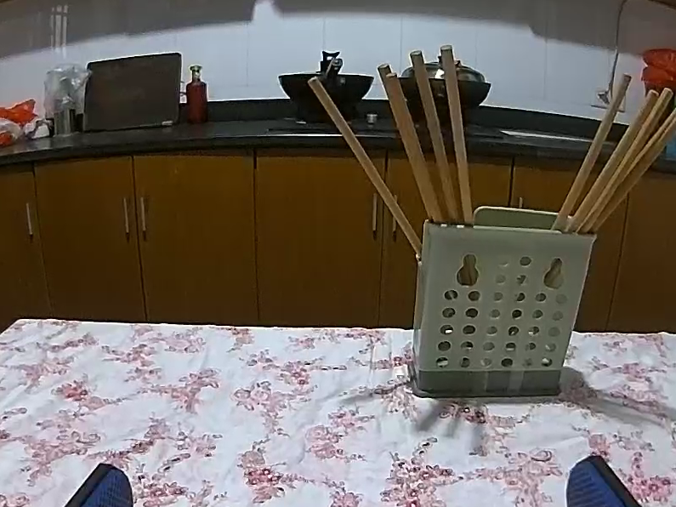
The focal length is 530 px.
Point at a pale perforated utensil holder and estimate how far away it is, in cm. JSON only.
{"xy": [501, 286], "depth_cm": 38.6}
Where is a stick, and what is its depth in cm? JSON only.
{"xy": [406, 128], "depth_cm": 31.9}
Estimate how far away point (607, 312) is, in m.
1.66
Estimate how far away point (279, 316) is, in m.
1.66
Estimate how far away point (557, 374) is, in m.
0.42
